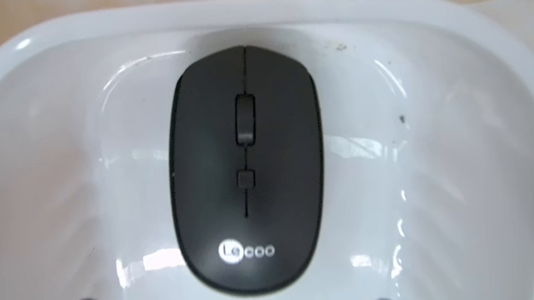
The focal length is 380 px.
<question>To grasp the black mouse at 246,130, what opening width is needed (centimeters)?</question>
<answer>Somewhere near 5.5 cm.</answer>
